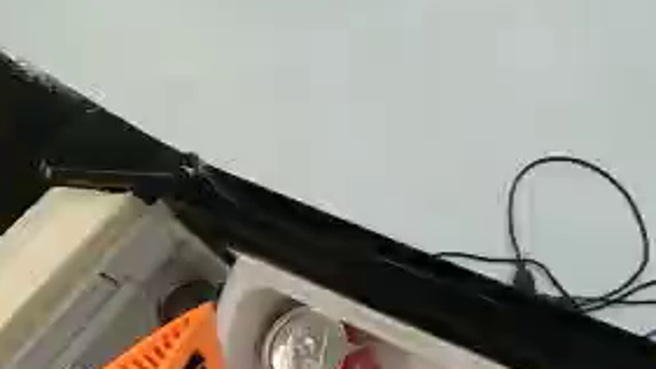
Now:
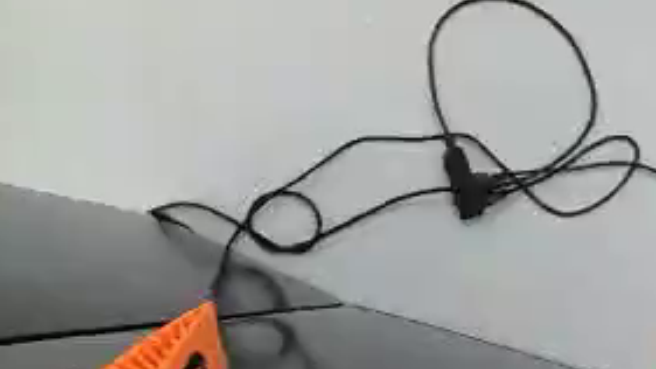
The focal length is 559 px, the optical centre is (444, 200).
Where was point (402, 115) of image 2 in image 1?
[483, 240]
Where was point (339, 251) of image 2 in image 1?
hidden
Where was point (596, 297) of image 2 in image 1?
out of view
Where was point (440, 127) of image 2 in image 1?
[513, 253]
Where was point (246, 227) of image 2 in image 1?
hidden
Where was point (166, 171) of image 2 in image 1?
hidden
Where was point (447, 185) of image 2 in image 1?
hidden
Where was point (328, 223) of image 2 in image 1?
hidden
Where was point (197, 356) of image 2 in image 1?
on the gripper
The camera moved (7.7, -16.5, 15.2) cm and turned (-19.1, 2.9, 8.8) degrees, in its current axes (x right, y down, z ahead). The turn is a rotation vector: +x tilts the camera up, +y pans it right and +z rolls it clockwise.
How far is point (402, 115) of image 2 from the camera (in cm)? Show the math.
Same point in image 1: (483, 240)
Lens distortion: small
With the camera's turn undone = (483, 240) rotated by (19.1, -2.9, -8.8) degrees = (446, 46)
Disparity in y = 46 - 115 = -69 px
Pixels from centre = 46 - 200 = -154 px
Depth = (focal length × move down - pixels from centre × move ahead) / disparity = (559 × (-16.5) - (-154) × 15.2) / (-69) = (-9223.5 - (-2340.8)) / (-69) = -6882.7 / (-69) = 99.7 cm
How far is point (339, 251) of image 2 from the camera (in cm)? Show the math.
Same point in image 1: hidden, so can't triangulate
Estimated depth ≈ 97.0 cm
